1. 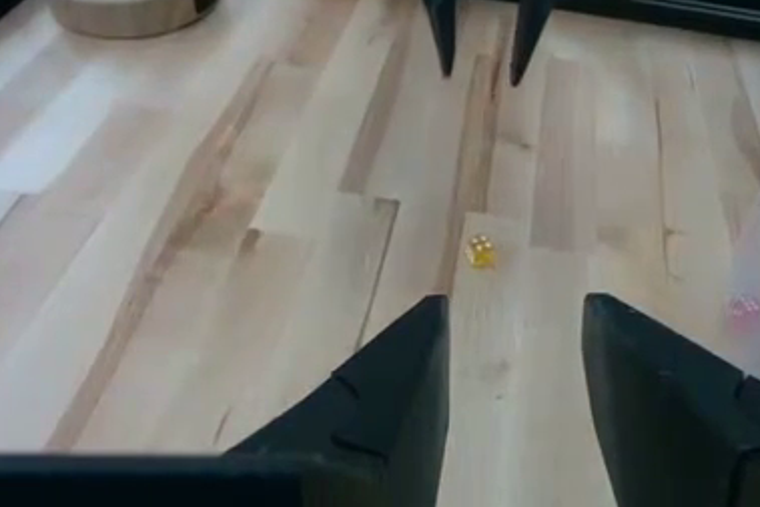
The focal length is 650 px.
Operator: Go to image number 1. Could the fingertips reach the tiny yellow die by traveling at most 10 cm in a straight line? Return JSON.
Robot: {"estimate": false}
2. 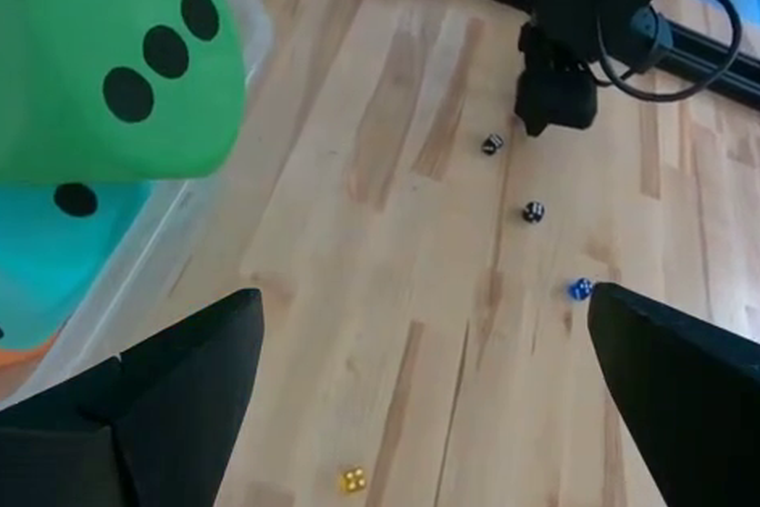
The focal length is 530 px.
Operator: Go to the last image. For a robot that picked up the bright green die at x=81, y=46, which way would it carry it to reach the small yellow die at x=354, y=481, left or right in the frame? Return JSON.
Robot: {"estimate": "right"}
